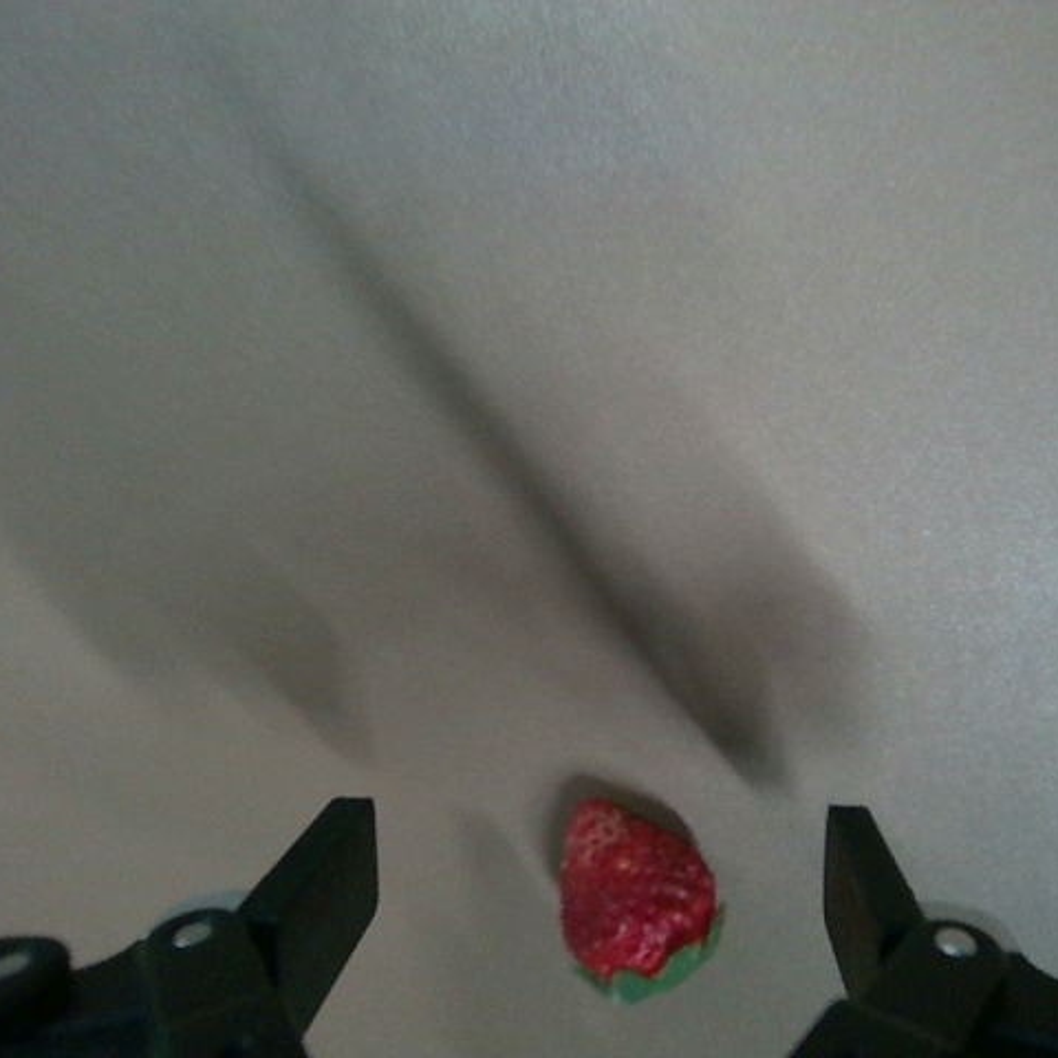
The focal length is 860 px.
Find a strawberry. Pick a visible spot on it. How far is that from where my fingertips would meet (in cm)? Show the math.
Where the fingertips would meet: pixel (601, 861), depth ≈ 16.4 cm
Strawberry: pixel (640, 915), depth ≈ 16.2 cm
Forward = object depth - fingertip depth = 16.2 - 16.4 = -0.2 cm
Right of the fingertips ≈ 0.8 cm
Down from the fingertips ≈ 0.9 cm
Total distance = √(forward² + right² + down²) = √((-0.2)² + 0.8² + 0.9²) = 1.2 cm
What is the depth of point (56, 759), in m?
0.18
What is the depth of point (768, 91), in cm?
14.5
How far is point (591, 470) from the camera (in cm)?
16.1
